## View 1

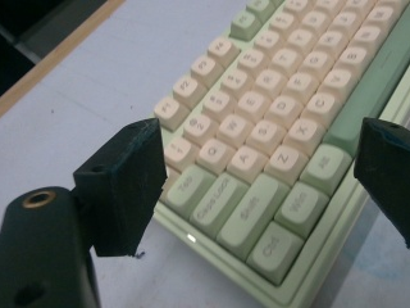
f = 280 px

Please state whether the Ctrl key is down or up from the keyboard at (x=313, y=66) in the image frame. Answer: down
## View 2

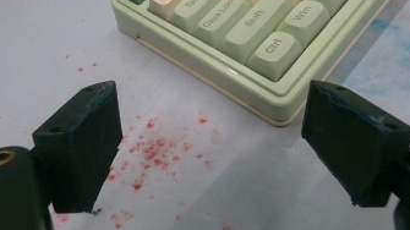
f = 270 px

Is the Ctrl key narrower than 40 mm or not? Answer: yes
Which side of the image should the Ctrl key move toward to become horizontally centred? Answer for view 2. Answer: left
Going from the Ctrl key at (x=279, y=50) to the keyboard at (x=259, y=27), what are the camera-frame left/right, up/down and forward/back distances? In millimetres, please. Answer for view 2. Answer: left by 8, up by 14, forward by 9
